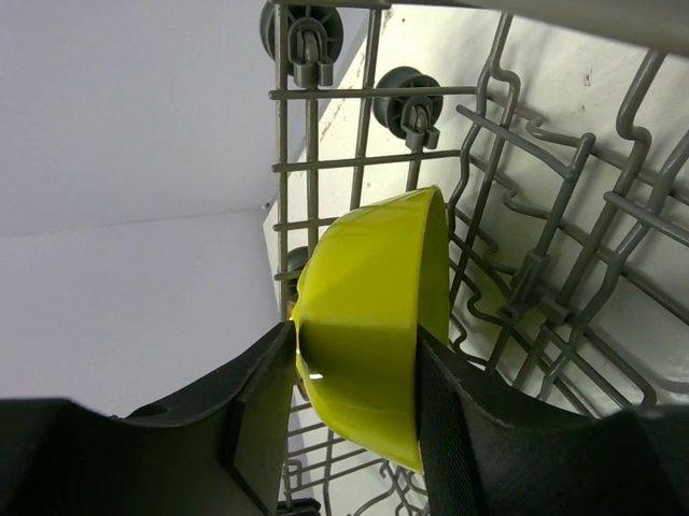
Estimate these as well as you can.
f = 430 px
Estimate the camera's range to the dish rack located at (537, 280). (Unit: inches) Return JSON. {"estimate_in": 6.4}
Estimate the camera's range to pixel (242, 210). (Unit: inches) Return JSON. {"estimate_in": 34.8}
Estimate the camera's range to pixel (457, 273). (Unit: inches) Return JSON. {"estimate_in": 8.3}
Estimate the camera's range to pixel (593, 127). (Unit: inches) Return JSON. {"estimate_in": 5.2}
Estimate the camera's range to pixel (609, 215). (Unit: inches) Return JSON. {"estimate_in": 5.1}
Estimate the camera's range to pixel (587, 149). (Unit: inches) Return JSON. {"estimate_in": 5.2}
